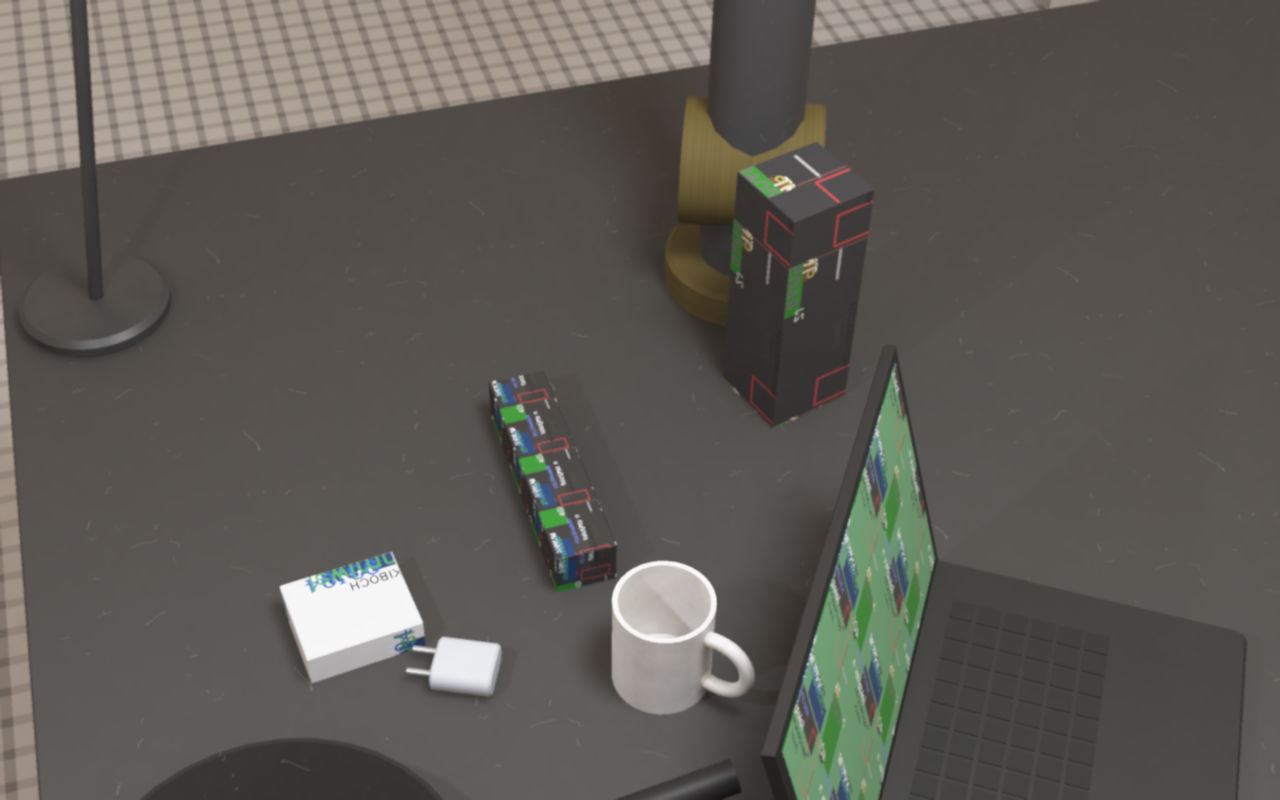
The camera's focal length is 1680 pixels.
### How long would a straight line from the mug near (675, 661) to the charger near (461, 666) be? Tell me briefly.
~15 centimetres

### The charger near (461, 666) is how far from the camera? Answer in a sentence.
It's 115 centimetres away.

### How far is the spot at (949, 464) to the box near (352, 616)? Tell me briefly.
48 centimetres or so.

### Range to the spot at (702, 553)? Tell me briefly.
Estimated at 125 centimetres.

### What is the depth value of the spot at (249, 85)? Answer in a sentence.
That's 318 centimetres.

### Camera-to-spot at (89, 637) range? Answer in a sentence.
I'd estimate 118 centimetres.

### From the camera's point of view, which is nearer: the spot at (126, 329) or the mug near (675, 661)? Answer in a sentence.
The mug near (675, 661) is the nearer one.

